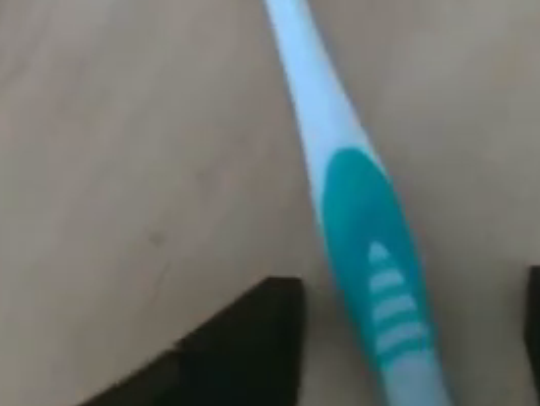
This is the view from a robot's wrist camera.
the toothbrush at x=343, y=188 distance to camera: 9.1 centimetres.
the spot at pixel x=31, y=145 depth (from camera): 9.7 centimetres.
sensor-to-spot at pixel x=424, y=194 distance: 9.0 centimetres.
